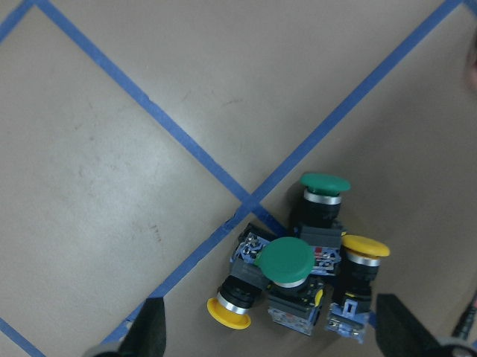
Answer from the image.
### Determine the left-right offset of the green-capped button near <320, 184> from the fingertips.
right: 4.7 cm

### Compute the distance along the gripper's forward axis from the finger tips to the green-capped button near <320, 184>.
10.6 cm

